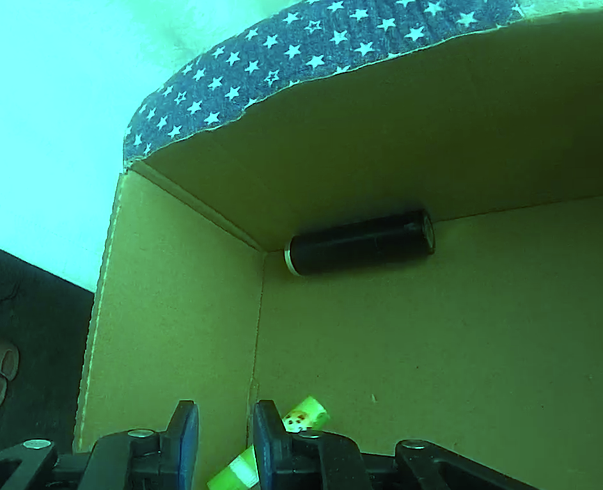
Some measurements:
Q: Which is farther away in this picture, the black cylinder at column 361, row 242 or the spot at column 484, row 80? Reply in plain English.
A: My answer is the black cylinder at column 361, row 242.
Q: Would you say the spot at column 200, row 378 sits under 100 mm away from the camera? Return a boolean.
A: False
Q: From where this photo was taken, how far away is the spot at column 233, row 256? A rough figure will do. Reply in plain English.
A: The depth is 248 mm.
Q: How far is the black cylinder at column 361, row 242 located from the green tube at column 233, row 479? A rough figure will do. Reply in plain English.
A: About 127 mm apart.
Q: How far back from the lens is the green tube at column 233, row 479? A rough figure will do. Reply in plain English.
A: It's about 201 mm away.
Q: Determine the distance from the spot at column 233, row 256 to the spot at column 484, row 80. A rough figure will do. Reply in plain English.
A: Around 152 mm, point to point.
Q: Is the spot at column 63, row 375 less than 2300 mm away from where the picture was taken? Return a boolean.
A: True
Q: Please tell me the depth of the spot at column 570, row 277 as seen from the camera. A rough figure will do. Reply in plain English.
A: Approximately 188 mm.
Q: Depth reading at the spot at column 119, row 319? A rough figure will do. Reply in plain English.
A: Estimated at 176 mm.
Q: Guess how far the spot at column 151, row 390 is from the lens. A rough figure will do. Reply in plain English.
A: Maybe 182 mm.
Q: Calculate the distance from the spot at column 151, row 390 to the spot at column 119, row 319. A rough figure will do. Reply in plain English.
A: About 33 mm, straight-line.
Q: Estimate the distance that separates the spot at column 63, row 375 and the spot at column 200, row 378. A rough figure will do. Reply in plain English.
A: About 1138 mm, straight-line.
